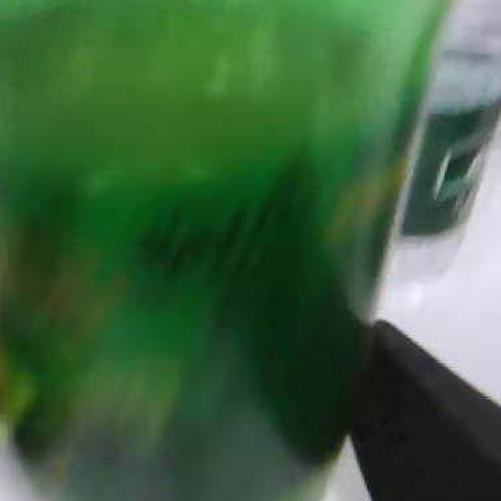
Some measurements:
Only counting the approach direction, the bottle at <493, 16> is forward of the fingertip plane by 3 in.
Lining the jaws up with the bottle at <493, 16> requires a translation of 3 in to the right and 2 in up.
